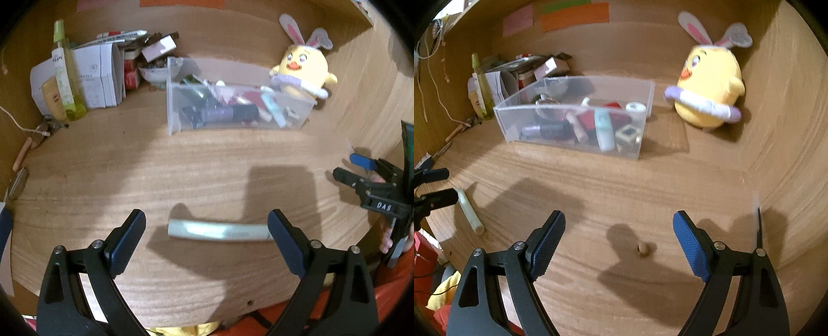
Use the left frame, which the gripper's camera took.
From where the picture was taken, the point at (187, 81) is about 23.8 centimetres away.
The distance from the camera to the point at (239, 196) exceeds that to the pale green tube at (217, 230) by 4.1 centimetres.
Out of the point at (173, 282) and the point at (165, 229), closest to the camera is the point at (173, 282).
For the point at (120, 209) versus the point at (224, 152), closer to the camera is the point at (120, 209).
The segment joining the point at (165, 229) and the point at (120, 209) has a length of 5.3 centimetres.
